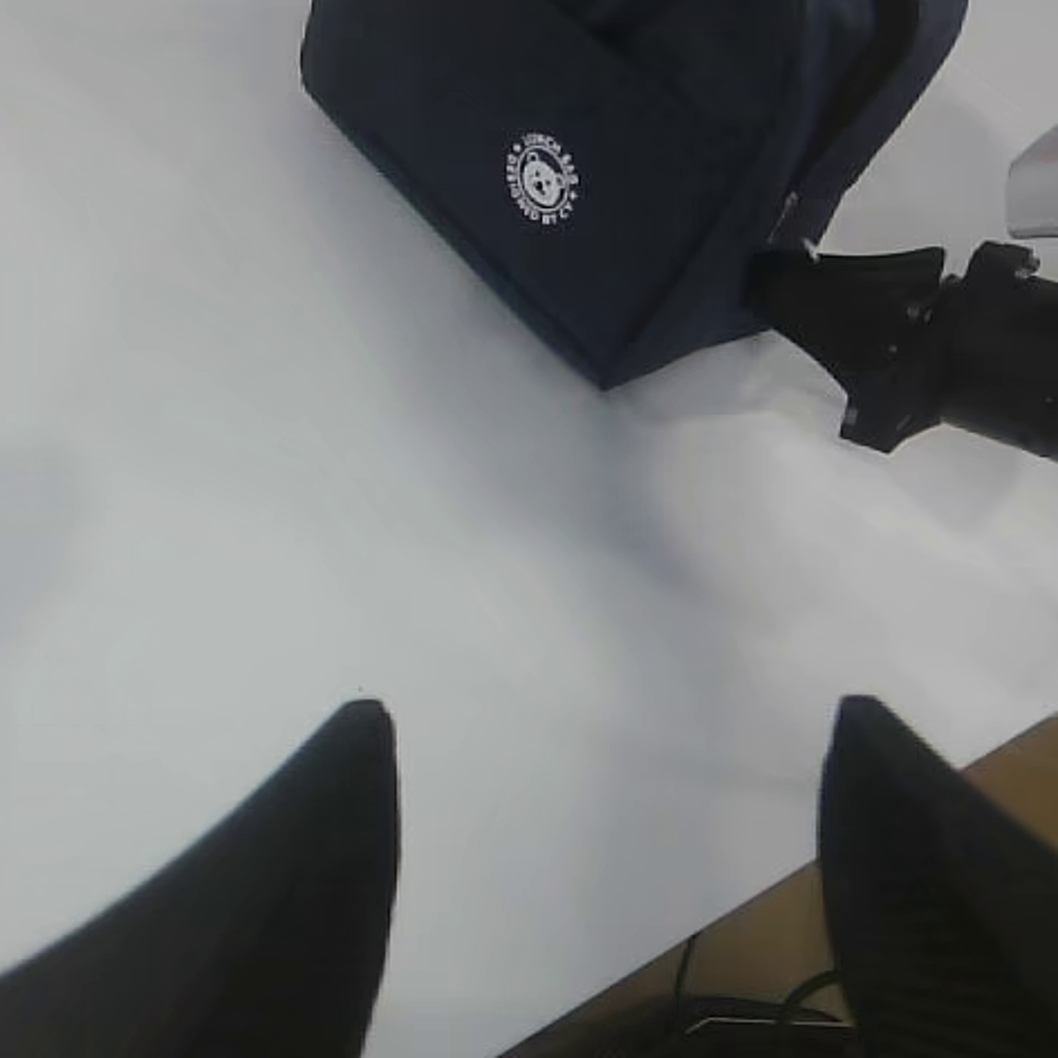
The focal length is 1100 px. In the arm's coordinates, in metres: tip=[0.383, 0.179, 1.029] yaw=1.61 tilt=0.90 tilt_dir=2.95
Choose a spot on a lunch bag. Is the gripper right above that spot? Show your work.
Lunch bag: at (545, 119)
Where the gripper would land: (359, 983)
Error right in the image ≈ 0.024 m
Error up in the image ≈ 0.274 m
Image right, in the arm's axes = (cos(yaw), sin(yaw)) = (cos(1.61), sin(1.61)) = (-0.039, 0.999)
Image up, in the arm's axes = (-sin(yaw), cos(yaw)) = (-0.999, -0.039)
Move = error right × image right + error up × image up = 0.024 × (-0.039, 0.999) + 0.274 × (-0.999, -0.039) = (-0.275, 0.013) m
Goal = tip + move = (0.383, 0.179) + (-0.275, 0.013) = (0.108, 0.192) m
Length of the move = √((-0.275)² + 0.013²) = 0.275 m
Lined up (within 0.02 m)? 0.275 ≥ 0.02, so no
